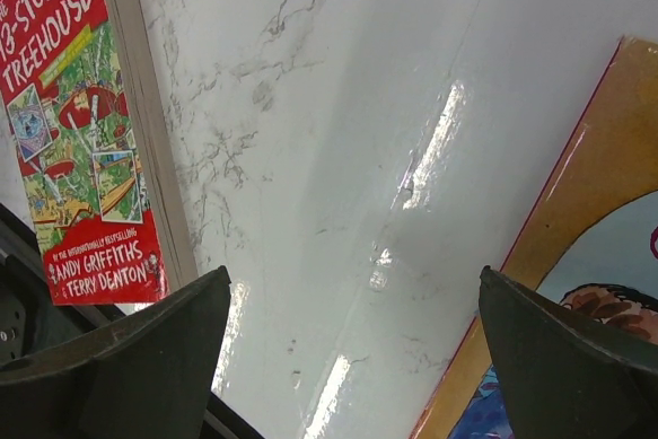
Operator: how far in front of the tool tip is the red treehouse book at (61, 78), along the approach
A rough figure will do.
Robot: roughly 6 in
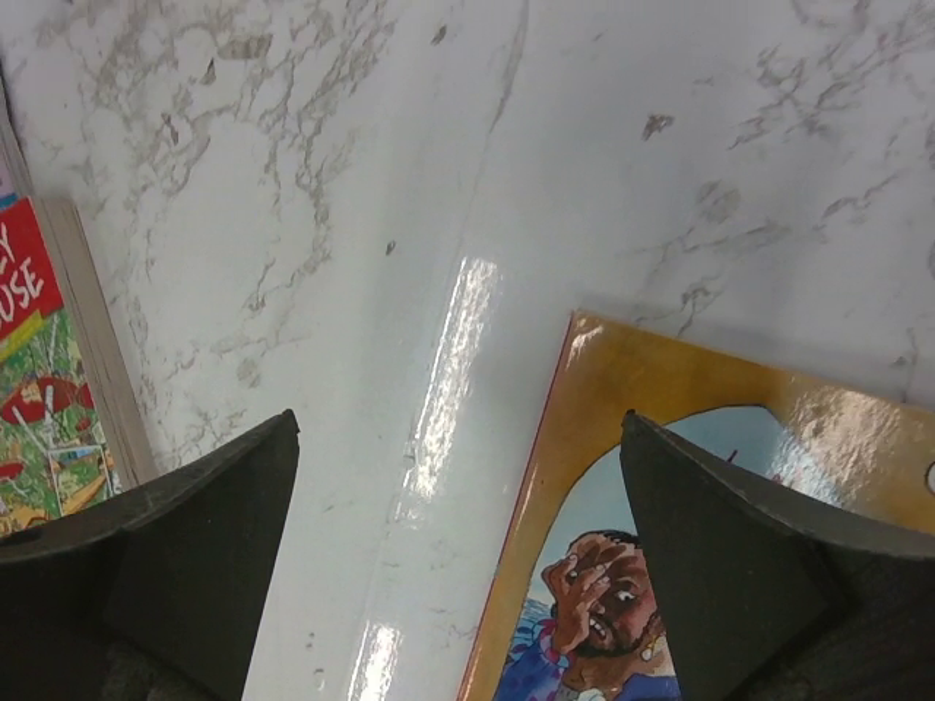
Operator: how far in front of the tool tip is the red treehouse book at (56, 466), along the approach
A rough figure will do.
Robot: roughly 2 in
